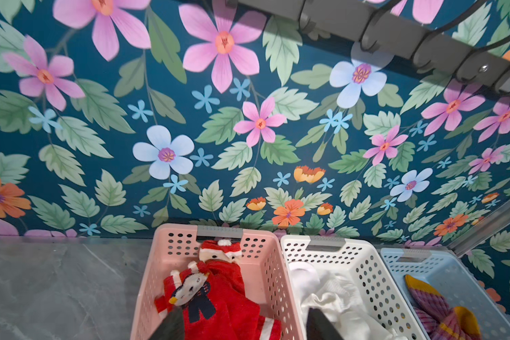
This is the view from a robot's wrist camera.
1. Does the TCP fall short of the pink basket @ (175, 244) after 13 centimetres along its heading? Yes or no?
yes
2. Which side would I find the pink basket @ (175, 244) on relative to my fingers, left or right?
left
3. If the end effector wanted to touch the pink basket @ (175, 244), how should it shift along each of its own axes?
12.6 centimetres left / 16.4 centimetres down / 24.8 centimetres forward
